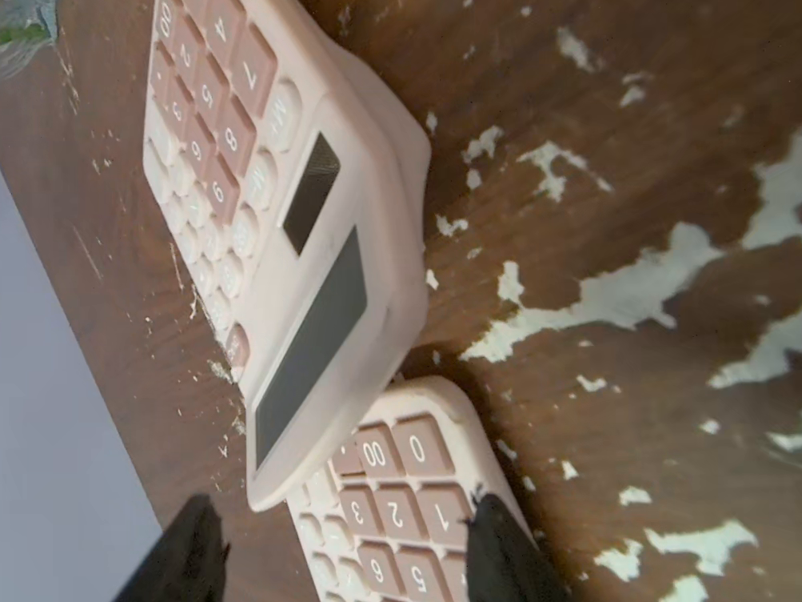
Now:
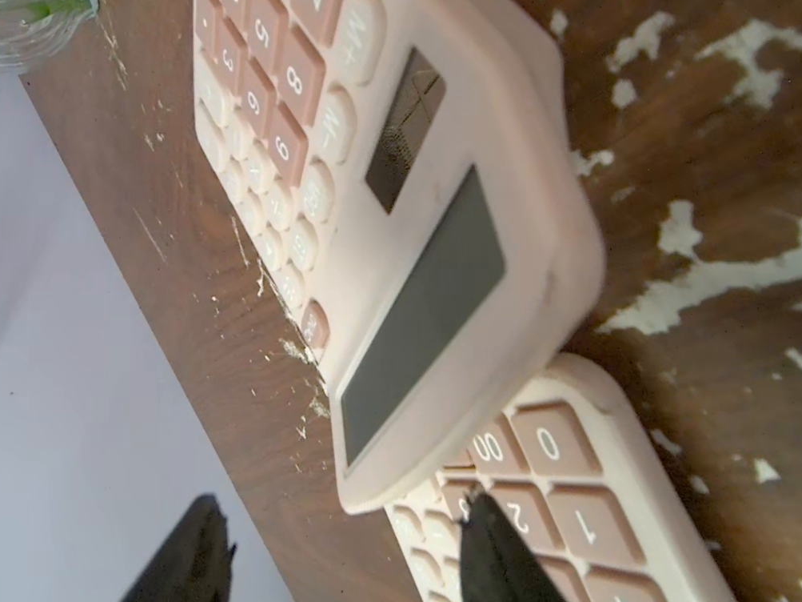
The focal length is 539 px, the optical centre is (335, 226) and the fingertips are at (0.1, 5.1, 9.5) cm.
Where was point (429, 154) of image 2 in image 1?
[327, 215]
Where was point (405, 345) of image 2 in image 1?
[302, 365]
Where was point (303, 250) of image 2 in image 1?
[231, 280]
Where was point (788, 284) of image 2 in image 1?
[575, 327]
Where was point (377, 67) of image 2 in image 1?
[295, 141]
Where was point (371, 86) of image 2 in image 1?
[290, 154]
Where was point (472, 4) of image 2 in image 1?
[364, 106]
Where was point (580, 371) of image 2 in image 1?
[442, 390]
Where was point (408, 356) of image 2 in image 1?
[303, 374]
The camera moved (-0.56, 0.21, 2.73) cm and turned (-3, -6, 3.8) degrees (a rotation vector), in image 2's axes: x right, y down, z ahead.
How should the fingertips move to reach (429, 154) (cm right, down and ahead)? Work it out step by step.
Match in image 1: (327, 215)
Lens distortion: small
Without the rotation = (327, 215) rotated by (3, 6, -3.8) degrees = (382, 185)
Disparity in x = 382 - 429 = -47 px
Pixels from centre = 382 - 335 = 47 px
Depth = (focal length × move right - pixels from centre × move ahead) / disparity = (539 × (-0.56) - 47 × 2.73) / (-47) = (-301.84 - 128.31) / (-47) = -430.15 / (-47) = 9.2 cm
Right of the camera = (x - centre x) × depth / focal length = (429 - 335) × 9.2 / 539 = 1.6 cm
Down from the camera = (y - centre y) × depth / focal length = (154 - 226) × 9.2 / 539 = -1.2 cm
From the fingertips = (right, down, depth) - fingertips = (1.6, -1.2, 9.2) - (0.1, 5.1, 9.5) = (1.5, -6.3, -0.3) cm
Between the fingers? no
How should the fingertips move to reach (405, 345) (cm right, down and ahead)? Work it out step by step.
Match in image 1: (302, 365)
Lens distortion: small
Without the rotation = (302, 365) rotated by (3, 6, -3.8) degrees = (367, 335)
Disparity in x = 367 - 405 = -38 px
Pixels from centre = 367 - 335 = 32 px
Depth = (focal length × move right - pixels from centre × move ahead) / disparity = (539 × (-0.56) - 32 × 2.73) / (-38) = (-301.84 - 87.36) / (-38) = -389.2 / (-38) = 10.2 cm
Right of the camera ≈ 1.3 cm
Down from the camera ≈ 2.1 cm
From the fingertips = (right, down, depth) - fingertips = (1.3, 2.1, 10.2) - (0.1, 5.1, 9.5) = (1.2, -3.0, 0.7) cm
Between the fingers? no
